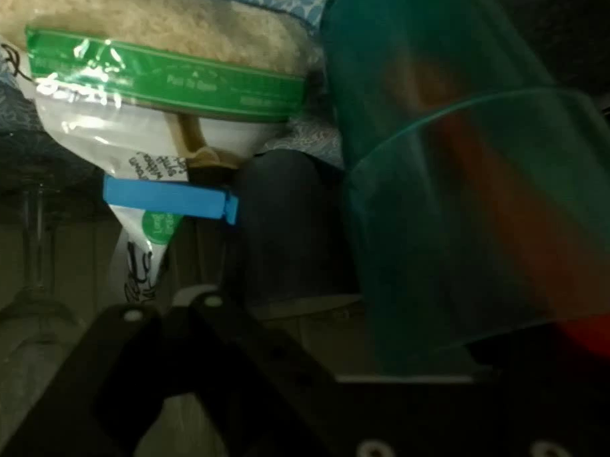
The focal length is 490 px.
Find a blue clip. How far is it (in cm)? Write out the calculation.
Pixel: (174, 197)
Edges: (103, 186), (237, 208)
Size in pixels = √((237 - 103)² + (208 - 186)²) = 136 px
Real size ≈ 5.6 cm
Depth = focal length × real size / size in pixels = 490 × 5.6 / 136 = 20.2 cm
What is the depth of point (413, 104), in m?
0.147
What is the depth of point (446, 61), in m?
0.147
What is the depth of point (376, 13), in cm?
16.9
